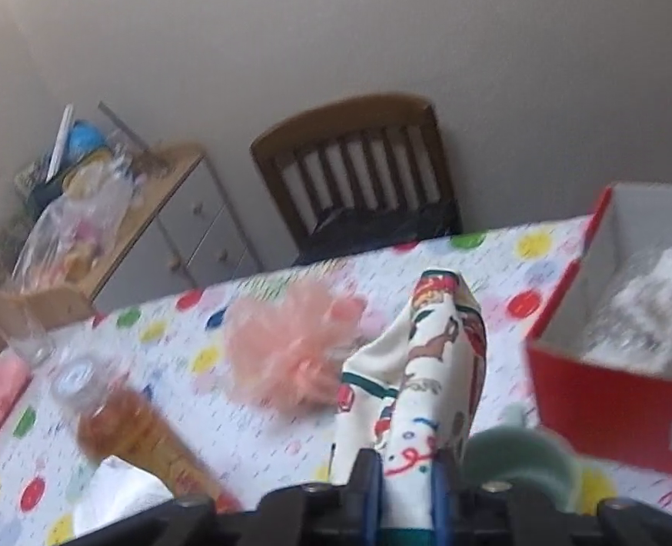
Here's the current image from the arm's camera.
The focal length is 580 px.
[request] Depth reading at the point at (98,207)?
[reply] 1.011 m
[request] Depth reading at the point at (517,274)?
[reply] 0.565 m
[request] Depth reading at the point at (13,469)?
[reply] 0.622 m
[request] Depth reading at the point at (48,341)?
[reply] 0.841 m
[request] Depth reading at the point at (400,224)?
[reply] 1.222 m
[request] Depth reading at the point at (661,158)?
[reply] 1.190 m
